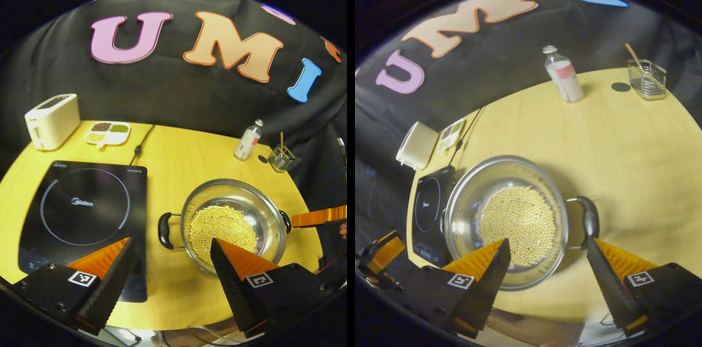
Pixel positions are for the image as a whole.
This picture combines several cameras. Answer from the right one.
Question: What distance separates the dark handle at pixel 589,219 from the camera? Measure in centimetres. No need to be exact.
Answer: About 17 centimetres.

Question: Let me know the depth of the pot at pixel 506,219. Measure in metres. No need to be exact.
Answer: The pot at pixel 506,219 sits about 0.32 metres away.

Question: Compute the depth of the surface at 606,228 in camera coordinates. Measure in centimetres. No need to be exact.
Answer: Maybe 22 centimetres.

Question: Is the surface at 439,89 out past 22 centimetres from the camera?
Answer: Yes

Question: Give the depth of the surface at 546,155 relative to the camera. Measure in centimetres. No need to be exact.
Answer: 34 centimetres.

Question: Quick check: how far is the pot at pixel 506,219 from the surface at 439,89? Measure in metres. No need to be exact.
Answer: ~0.57 metres

